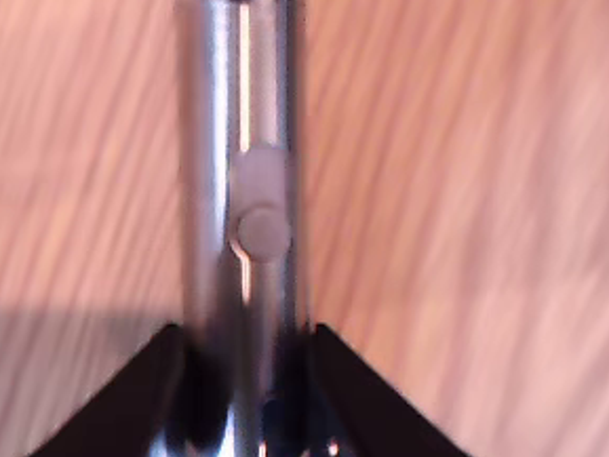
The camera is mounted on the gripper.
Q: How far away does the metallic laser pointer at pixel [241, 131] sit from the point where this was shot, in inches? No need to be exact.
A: 4 in
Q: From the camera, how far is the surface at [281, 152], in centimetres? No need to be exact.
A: 12 cm
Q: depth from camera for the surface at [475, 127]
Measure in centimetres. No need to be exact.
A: 15 cm
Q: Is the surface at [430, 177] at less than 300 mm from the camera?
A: yes
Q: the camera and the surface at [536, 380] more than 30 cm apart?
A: no
